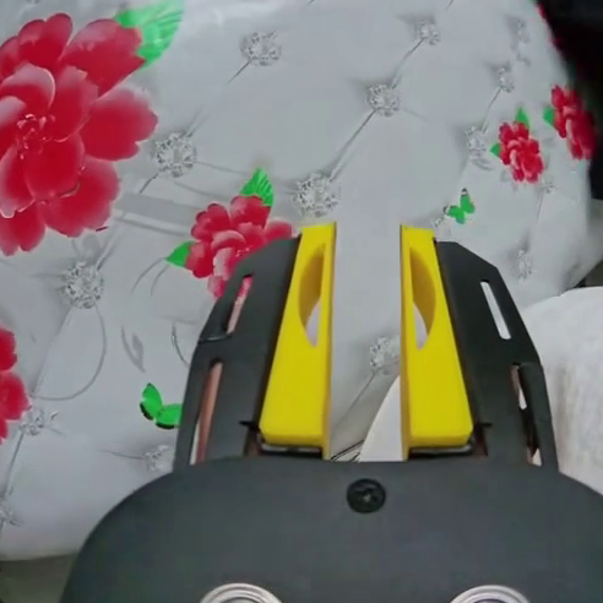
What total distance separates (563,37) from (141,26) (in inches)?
27.66

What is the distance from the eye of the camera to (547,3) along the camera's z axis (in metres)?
0.36

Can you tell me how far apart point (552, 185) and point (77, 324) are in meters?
0.60

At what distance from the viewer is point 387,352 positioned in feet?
1.11

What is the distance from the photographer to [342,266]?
1.055 ft

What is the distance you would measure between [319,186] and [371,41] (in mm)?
190

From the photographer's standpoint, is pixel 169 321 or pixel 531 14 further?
pixel 531 14

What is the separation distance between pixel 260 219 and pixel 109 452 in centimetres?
25.5

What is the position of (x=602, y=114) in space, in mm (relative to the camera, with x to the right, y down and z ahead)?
(574, -341, 423)

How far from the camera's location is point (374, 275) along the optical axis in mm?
330

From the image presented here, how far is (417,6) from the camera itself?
315 millimetres

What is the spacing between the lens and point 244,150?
29.1cm

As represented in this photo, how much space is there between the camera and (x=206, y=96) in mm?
276

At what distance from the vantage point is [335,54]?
11.79 inches

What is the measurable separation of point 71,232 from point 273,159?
0.19m

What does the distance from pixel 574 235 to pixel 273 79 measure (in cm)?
47.8

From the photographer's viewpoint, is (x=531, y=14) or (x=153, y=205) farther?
(x=531, y=14)

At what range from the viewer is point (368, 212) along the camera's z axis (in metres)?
0.32

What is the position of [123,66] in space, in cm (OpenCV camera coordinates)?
(-17.9, -20.2, 25.4)

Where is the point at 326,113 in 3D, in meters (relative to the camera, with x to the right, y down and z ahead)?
(0.019, -0.183, 0.305)

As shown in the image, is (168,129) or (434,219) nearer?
(168,129)
